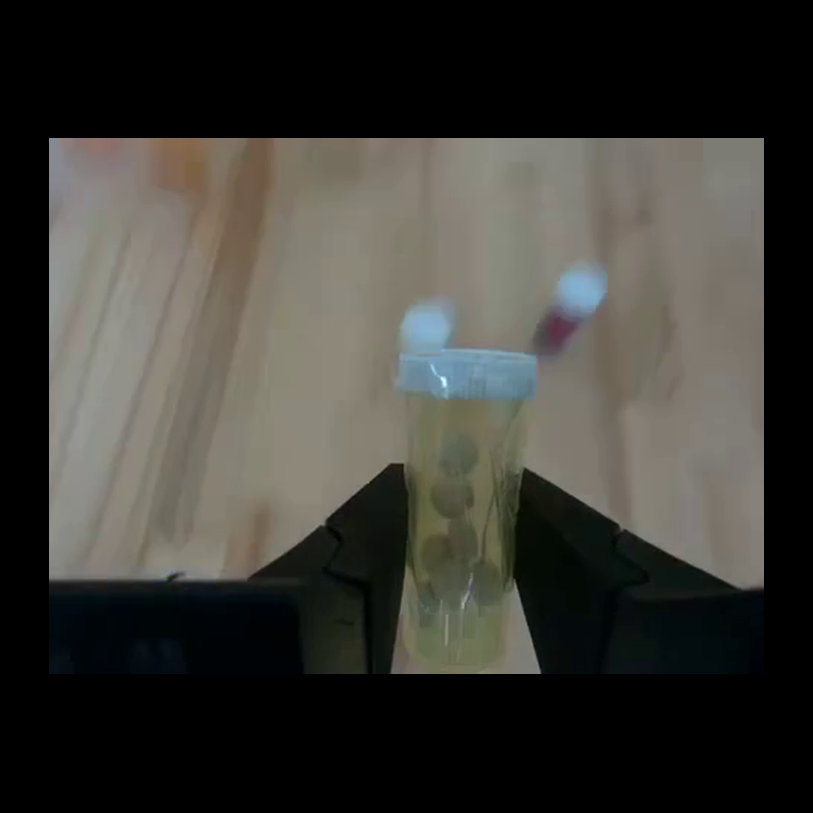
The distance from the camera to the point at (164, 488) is 27.5 centimetres.
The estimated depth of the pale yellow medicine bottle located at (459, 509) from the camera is 8.9 centimetres.
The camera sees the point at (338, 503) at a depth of 27.6 centimetres.
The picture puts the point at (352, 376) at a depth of 30.6 centimetres.
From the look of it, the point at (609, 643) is 6.0 centimetres from the camera.
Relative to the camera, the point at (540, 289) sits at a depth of 33.9 centimetres.
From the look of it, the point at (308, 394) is 30.1 centimetres from the camera.
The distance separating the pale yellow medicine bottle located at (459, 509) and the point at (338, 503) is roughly 19.7 centimetres.
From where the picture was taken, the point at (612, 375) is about 31.6 centimetres away.
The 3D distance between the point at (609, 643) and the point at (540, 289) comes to 30.9 centimetres.
